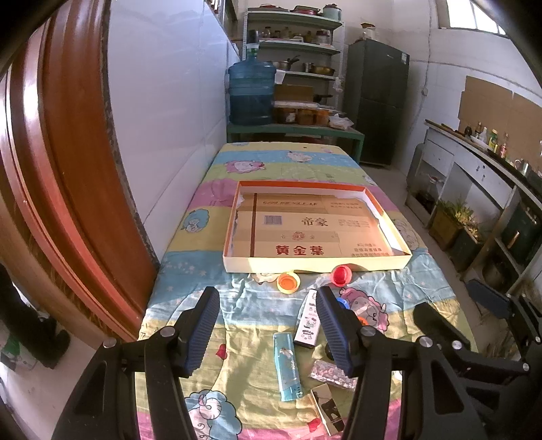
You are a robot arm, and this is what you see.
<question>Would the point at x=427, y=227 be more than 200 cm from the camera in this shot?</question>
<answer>no</answer>
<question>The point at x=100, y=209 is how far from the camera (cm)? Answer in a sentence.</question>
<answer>The point at x=100, y=209 lies at roughly 16.4 cm from the camera.</answer>
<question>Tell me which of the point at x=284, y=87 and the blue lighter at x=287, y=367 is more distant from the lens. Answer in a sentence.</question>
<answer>Of the point at x=284, y=87 and the blue lighter at x=287, y=367, the more distant from the viewpoint is the point at x=284, y=87.</answer>
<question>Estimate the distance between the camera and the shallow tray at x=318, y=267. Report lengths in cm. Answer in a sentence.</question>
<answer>Looking through the camera, the shallow tray at x=318, y=267 is about 28.8 cm away.</answer>
